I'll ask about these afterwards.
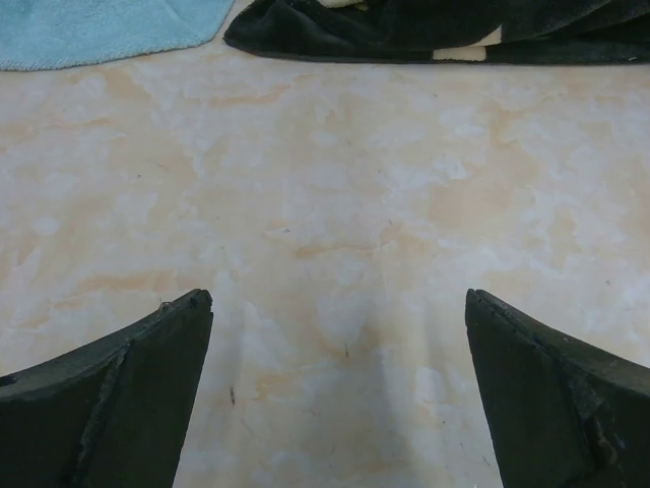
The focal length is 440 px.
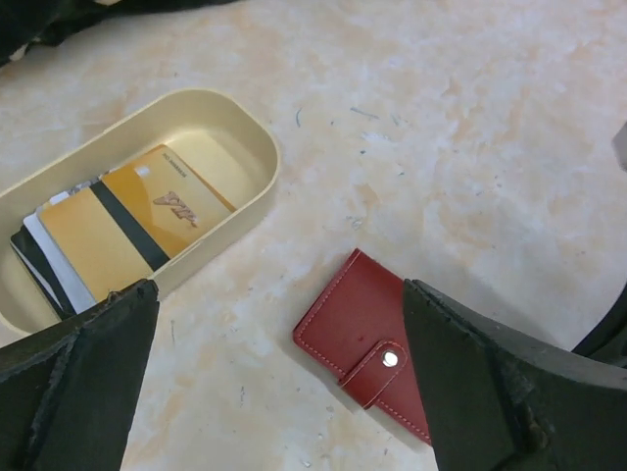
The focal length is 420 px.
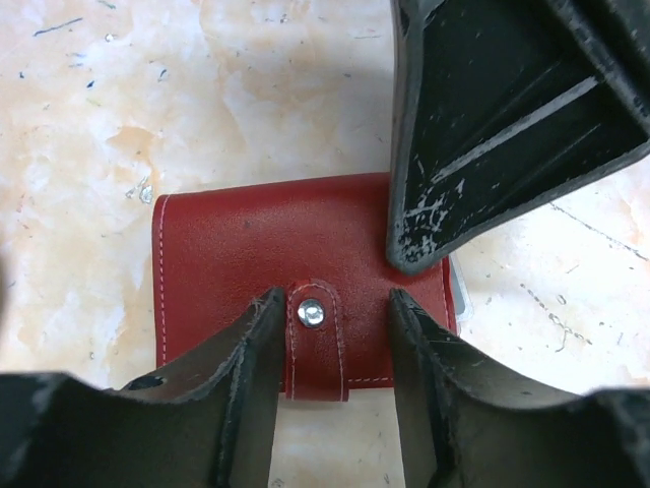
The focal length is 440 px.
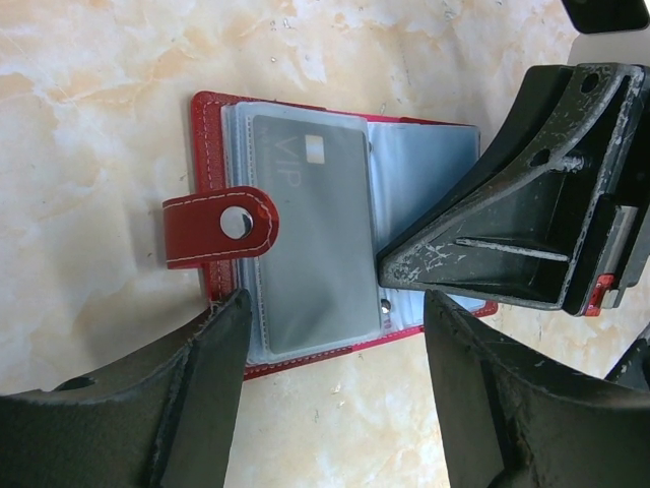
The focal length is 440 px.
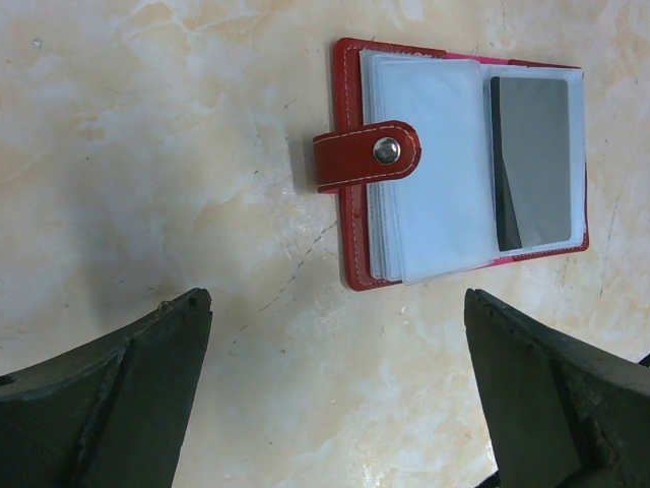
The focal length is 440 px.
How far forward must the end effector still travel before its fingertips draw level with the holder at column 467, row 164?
80 mm

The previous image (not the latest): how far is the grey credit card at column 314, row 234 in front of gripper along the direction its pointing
30 mm

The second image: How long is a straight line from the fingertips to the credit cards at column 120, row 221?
158 mm

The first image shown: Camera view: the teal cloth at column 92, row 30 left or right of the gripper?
left

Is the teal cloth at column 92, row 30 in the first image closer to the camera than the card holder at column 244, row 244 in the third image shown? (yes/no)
no

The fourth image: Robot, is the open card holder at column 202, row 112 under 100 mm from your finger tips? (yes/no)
yes

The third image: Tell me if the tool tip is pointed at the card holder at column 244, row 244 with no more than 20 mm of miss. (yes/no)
no

